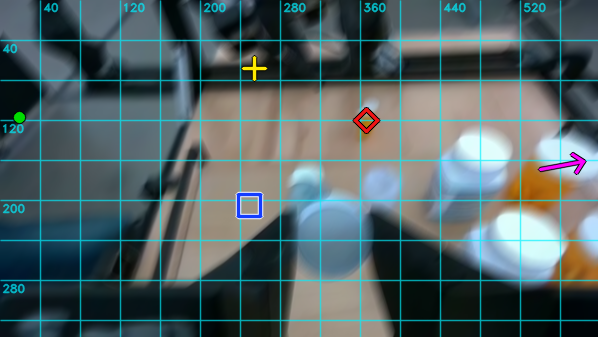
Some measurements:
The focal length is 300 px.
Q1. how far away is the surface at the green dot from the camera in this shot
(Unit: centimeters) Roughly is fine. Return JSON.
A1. {"result_cm": 187}

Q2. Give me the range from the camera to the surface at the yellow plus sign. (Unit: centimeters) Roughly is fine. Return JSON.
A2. {"result_cm": 67}

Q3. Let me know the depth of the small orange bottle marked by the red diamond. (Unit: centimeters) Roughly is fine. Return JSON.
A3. {"result_cm": 52}

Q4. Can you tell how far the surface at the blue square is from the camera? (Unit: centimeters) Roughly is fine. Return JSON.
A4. {"result_cm": 31}

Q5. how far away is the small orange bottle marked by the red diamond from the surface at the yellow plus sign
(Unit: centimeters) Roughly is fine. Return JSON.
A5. {"result_cm": 30}

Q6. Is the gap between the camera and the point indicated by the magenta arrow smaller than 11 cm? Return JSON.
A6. {"result": false}

